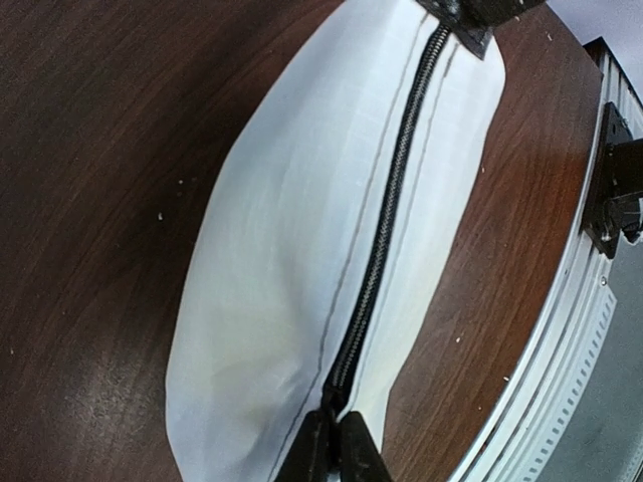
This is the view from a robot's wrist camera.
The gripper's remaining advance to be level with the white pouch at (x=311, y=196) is 0.02 meters.
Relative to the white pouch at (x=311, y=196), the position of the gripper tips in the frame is lower.
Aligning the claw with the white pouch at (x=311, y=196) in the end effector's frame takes 0.01 meters to the left and 0.06 meters up.
